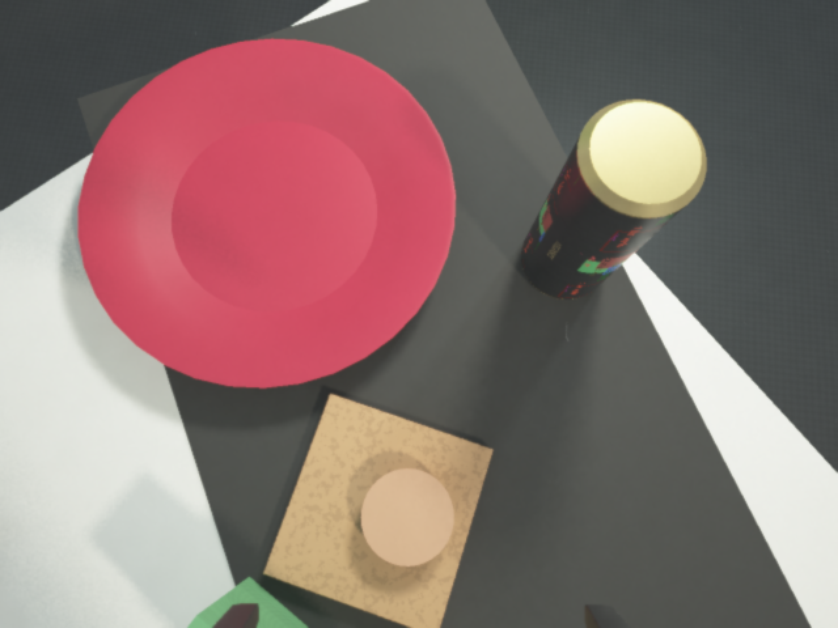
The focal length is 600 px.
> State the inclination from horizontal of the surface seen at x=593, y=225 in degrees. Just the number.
90
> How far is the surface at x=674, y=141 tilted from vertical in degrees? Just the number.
90
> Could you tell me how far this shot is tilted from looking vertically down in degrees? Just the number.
14
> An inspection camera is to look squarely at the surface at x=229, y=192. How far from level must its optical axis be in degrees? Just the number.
90
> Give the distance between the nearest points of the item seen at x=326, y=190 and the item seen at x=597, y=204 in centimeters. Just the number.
4.3
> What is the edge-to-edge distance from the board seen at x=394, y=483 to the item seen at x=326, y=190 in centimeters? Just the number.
1.5
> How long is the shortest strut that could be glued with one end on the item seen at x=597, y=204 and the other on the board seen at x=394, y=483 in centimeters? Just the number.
9.7
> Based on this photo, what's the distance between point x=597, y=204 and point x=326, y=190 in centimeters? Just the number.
18.8
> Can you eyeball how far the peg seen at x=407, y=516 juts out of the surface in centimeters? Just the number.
1.4
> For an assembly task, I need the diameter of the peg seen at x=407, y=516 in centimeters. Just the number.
4.8
